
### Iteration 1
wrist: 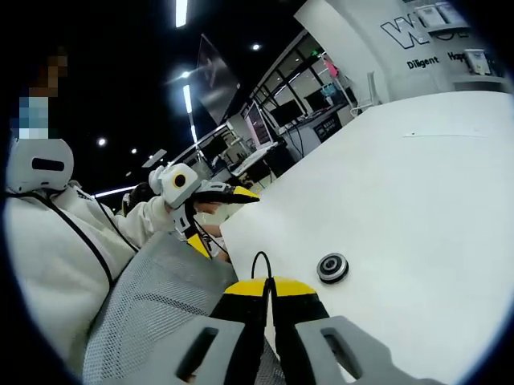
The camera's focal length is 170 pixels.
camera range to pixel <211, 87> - 30.8 inches

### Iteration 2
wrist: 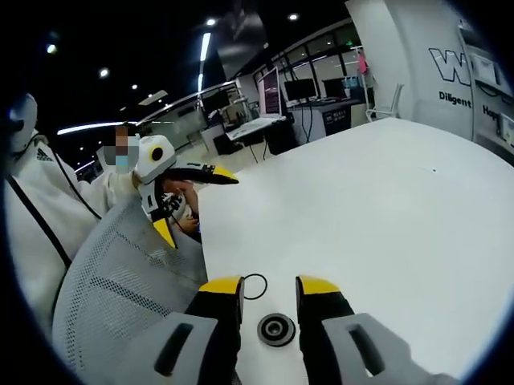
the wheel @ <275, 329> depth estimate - 5.9 inches
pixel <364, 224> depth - 10.1 inches
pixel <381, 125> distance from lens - 26.7 inches

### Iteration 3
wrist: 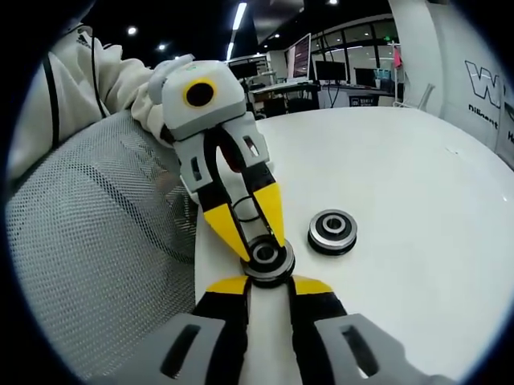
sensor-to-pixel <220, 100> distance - 5.0 inches
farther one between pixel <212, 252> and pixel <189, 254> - pixel <189, 254>
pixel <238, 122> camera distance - 6.0 inches
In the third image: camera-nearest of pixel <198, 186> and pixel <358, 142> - pixel <198, 186>
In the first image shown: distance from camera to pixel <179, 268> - 10.7 inches
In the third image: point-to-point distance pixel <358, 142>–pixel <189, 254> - 14.3 inches
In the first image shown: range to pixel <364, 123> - 25.8 inches
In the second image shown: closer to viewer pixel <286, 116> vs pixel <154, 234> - pixel <154, 234>
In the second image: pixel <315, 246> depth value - 10.1 inches
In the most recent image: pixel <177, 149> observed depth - 5.8 inches
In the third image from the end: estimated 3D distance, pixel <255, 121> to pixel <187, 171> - 28.0 inches
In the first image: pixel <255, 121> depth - 34.7 inches
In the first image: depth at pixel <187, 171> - 11.3 inches
